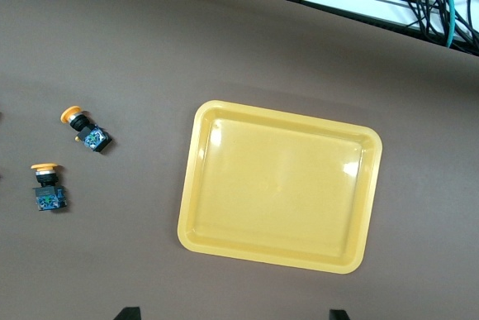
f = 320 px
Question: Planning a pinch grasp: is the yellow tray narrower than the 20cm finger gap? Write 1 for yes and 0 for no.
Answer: 0

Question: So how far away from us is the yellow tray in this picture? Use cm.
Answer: Roughly 57.4cm

